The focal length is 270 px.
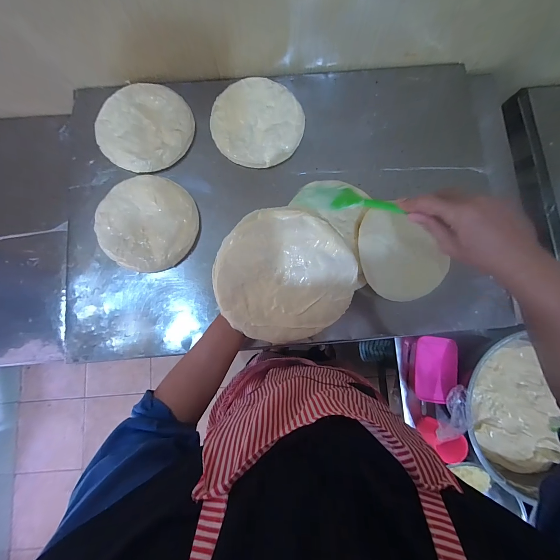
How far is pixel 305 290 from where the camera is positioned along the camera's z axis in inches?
15.45

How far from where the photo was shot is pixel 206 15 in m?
0.50

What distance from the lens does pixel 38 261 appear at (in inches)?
25.89

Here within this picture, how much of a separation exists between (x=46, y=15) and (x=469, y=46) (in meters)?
0.83

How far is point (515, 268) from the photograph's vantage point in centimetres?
26.7

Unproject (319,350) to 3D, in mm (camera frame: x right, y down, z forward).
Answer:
(185, 324, 1270)

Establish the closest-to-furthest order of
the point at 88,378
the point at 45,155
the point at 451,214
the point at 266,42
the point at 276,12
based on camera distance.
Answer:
the point at 451,214, the point at 276,12, the point at 266,42, the point at 45,155, the point at 88,378

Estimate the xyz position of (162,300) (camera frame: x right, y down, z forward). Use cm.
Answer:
(-24.1, 4.1, 57.1)

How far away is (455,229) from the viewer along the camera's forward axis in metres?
0.28

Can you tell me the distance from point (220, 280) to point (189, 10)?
51.1 centimetres

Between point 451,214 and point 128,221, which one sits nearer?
point 451,214

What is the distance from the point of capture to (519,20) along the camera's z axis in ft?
1.73

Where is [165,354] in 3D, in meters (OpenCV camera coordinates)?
(-0.229, 0.148, 0.557)

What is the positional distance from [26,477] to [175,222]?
5.170 ft

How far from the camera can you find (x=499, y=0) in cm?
50.5

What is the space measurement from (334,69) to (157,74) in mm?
404

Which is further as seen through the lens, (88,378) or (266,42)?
(88,378)

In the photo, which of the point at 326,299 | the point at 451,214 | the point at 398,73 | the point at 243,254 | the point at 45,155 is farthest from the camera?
the point at 45,155

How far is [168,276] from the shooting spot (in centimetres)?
57.7

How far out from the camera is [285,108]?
59.0cm

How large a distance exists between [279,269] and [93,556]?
29.7cm

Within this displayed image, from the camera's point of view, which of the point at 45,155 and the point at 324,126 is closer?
the point at 324,126

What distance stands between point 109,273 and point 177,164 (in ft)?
0.88
